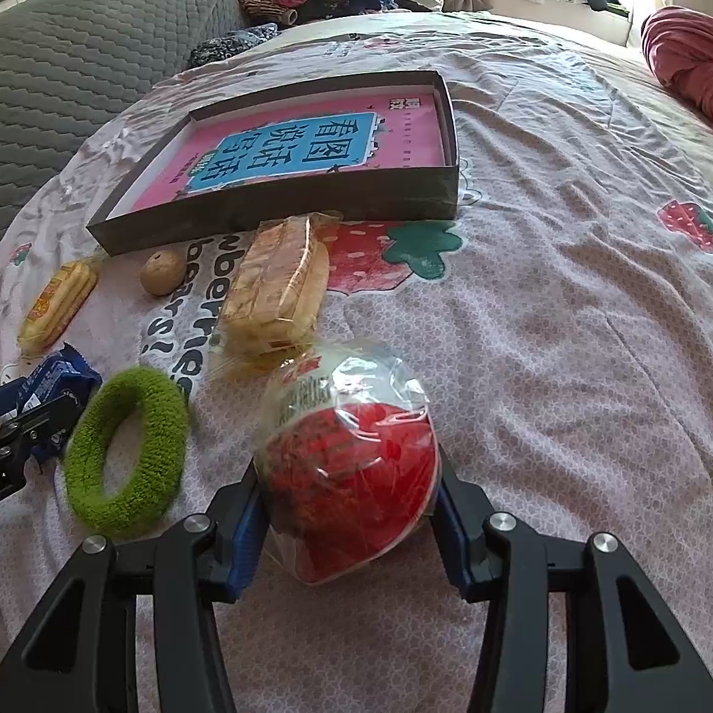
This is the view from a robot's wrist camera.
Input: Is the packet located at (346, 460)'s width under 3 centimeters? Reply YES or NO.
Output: NO
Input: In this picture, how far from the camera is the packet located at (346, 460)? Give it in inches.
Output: 3 inches
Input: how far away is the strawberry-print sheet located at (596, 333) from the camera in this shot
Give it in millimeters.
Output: 138 millimeters
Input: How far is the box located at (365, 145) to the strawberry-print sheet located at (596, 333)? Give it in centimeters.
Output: 23 centimeters
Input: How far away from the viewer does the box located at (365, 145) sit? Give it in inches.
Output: 10 inches
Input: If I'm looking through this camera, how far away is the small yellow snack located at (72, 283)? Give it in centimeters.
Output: 22 centimeters
